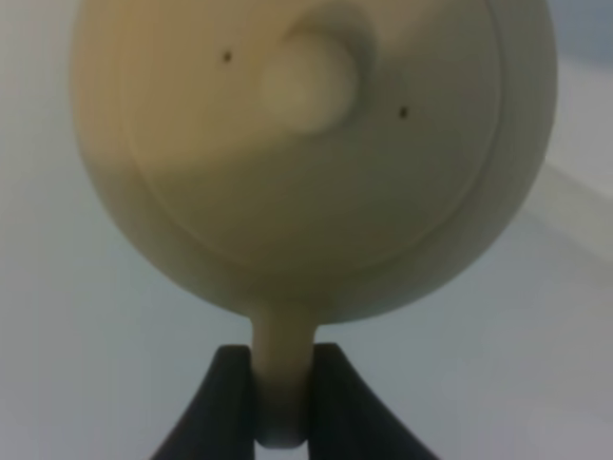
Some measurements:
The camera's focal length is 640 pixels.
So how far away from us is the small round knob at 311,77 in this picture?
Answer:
8.9 cm
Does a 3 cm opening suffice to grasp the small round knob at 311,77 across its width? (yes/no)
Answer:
yes
